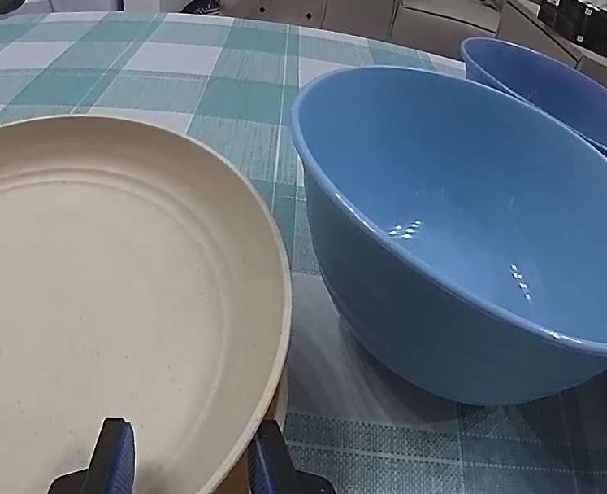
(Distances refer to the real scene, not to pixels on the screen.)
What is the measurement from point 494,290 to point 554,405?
6.3 centimetres

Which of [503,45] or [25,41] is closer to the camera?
[503,45]

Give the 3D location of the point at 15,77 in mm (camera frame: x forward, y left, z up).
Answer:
(364, 239, 157)

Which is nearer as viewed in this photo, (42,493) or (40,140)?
(42,493)

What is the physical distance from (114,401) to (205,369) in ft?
0.10

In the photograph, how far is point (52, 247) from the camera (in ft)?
0.58

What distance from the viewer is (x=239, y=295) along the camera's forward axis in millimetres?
162

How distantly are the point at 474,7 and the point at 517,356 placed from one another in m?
1.54

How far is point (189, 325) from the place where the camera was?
161 mm

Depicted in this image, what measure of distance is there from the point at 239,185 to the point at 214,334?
51mm

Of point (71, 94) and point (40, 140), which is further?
point (71, 94)

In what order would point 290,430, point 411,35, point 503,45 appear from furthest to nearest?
point 411,35, point 503,45, point 290,430

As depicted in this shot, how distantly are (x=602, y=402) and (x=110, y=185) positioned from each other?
25.8 cm

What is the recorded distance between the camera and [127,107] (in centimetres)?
33.5

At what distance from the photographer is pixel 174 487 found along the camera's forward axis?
4.59 inches

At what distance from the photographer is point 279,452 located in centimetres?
9.6

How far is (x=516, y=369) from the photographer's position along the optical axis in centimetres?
13.1

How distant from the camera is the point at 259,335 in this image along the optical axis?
0.471 feet

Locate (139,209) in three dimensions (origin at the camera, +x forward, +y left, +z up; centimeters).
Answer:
(18.9, 6.4, 1.6)

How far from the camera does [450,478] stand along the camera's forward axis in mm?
171

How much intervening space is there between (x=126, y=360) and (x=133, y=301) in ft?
0.08

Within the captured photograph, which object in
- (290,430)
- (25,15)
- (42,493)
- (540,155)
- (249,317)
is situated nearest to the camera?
(42,493)

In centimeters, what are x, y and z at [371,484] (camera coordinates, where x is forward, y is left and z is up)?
(16.4, -2.8, -8.3)
